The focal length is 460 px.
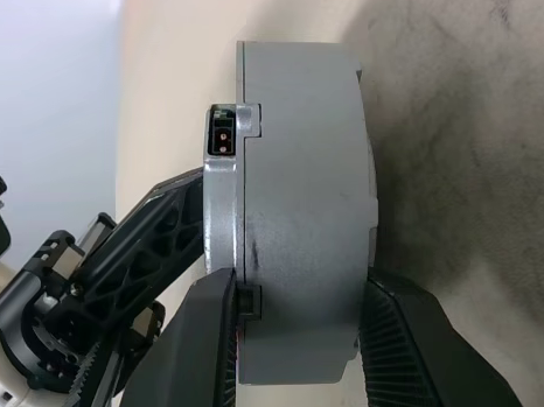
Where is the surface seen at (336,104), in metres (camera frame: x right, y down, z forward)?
(0.013, -0.020, 0.097)

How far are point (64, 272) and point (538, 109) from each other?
143 mm

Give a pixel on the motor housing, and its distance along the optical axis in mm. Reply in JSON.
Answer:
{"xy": [299, 217], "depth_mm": 88}

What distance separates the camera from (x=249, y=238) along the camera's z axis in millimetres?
88

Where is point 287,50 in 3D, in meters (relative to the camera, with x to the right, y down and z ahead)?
(0.004, -0.036, 0.111)

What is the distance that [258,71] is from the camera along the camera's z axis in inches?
4.13

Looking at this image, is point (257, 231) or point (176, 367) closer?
point (176, 367)

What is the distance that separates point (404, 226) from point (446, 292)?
2.1 cm

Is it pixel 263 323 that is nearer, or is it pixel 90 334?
pixel 263 323

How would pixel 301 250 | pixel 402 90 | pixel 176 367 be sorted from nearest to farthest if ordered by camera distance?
1. pixel 176 367
2. pixel 301 250
3. pixel 402 90

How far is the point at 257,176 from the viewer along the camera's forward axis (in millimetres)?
91

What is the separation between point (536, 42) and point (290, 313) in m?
0.070

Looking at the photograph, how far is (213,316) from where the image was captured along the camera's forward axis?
0.073 meters

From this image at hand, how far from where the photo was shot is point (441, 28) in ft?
0.376

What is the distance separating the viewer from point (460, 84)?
0.108 m

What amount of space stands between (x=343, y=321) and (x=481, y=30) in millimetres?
69

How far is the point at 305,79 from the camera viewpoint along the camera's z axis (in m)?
0.102

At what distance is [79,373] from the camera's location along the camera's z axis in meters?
0.147
